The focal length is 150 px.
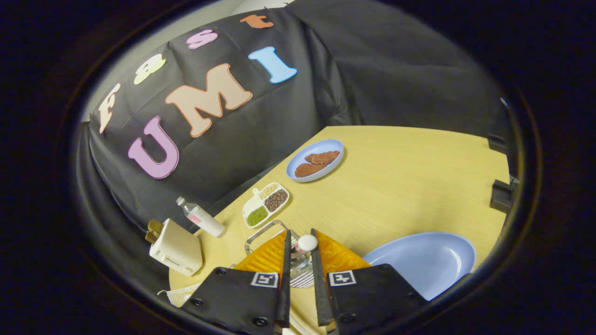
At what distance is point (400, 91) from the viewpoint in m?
0.570

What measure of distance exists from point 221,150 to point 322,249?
0.724m

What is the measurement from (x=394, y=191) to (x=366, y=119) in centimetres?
84.7

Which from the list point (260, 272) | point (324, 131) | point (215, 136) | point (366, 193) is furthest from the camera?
point (324, 131)

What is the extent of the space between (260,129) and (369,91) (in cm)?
70.1

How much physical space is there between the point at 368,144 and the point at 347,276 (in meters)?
0.479

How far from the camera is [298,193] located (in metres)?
0.436

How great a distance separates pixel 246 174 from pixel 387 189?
2.252 feet

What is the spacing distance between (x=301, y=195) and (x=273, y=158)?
0.455 meters

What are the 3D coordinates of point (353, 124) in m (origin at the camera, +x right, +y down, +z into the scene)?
(0.344, -0.369, 0.909)

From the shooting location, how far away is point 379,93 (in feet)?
2.270

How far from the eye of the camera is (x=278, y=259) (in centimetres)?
9.3

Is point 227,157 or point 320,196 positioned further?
point 227,157

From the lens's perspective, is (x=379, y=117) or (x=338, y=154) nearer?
(x=338, y=154)

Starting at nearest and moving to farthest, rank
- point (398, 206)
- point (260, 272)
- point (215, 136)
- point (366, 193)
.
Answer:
point (260, 272) → point (398, 206) → point (366, 193) → point (215, 136)

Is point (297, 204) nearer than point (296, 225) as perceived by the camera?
No

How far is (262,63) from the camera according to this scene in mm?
577

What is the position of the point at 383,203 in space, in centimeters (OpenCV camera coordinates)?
(16.7, 6.8, 27.1)

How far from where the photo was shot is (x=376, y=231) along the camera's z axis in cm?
23.0

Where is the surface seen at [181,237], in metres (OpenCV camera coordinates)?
(-0.412, 0.251, 0.355)

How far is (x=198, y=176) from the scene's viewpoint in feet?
2.119

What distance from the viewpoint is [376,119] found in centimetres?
86.0

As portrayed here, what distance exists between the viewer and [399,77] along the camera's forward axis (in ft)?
1.664
